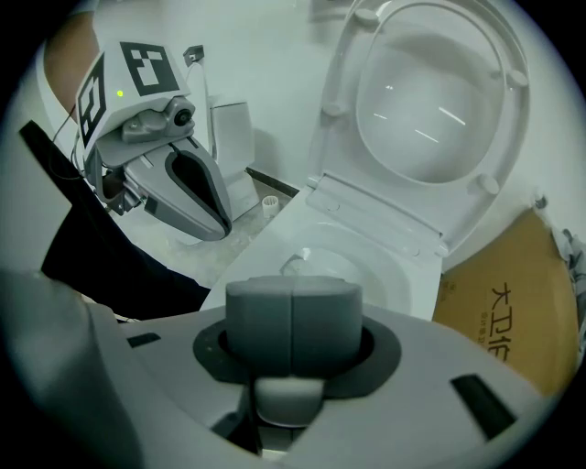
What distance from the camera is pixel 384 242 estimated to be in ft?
0.819

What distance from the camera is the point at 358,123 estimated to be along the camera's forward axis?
192mm

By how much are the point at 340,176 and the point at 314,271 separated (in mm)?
282

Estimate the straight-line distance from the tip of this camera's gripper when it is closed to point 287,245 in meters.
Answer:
0.168

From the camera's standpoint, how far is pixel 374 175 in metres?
0.243

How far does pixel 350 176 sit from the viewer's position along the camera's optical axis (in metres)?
0.281

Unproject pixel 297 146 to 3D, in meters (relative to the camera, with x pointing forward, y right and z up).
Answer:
(0.695, 0.006, 0.464)

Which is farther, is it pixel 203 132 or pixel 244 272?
pixel 203 132

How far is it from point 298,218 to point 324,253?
14.6 centimetres

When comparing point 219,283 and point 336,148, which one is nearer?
point 219,283

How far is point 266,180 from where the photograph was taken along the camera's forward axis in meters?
1.019

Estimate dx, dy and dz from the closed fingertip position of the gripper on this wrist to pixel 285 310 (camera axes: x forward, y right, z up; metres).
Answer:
(-0.056, 0.003, 0.021)

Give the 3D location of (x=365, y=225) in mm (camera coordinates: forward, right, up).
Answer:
(268, 144, 9)

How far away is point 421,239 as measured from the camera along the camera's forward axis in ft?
0.750

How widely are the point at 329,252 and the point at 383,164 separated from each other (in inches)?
10.02

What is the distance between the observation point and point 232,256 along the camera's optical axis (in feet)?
2.404

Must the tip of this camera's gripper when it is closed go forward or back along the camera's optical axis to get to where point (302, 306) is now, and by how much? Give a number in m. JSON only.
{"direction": "back", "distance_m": 0.055}

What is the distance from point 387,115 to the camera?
190 millimetres

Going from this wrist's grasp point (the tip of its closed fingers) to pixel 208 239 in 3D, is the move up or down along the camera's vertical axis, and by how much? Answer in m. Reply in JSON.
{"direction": "up", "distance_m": 0.044}

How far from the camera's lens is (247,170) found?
106.4 cm

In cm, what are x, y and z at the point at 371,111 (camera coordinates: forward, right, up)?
(19.5, 14.3, 22.6)

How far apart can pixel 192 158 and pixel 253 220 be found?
2.559ft

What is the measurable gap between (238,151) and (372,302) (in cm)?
77.6

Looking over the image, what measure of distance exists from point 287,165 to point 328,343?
900mm

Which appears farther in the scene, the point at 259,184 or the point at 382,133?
the point at 259,184

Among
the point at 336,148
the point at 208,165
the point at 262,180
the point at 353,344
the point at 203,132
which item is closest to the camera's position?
the point at 353,344

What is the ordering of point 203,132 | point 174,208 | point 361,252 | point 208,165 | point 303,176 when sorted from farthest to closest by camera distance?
1. point 303,176
2. point 203,132
3. point 361,252
4. point 208,165
5. point 174,208
